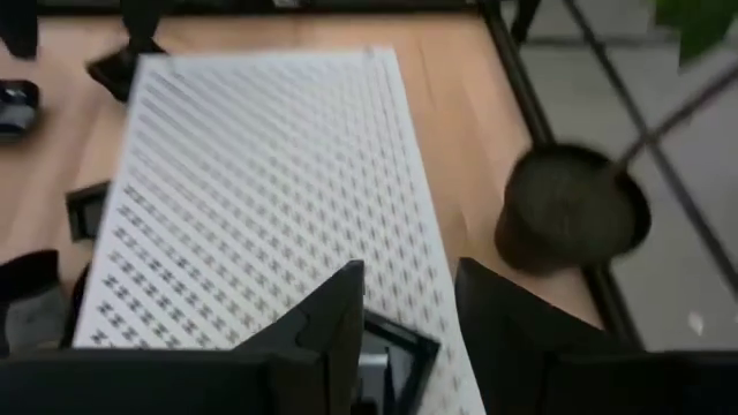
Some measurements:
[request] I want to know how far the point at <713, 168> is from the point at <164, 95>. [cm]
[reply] 198.2 cm.
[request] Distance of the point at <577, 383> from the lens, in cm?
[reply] 5.2 cm.
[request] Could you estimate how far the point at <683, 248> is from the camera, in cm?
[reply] 135.2 cm.
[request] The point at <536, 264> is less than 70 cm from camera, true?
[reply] Yep.
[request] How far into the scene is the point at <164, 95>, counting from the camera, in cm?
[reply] 29.5 cm.
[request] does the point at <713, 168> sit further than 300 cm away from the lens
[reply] Nope.
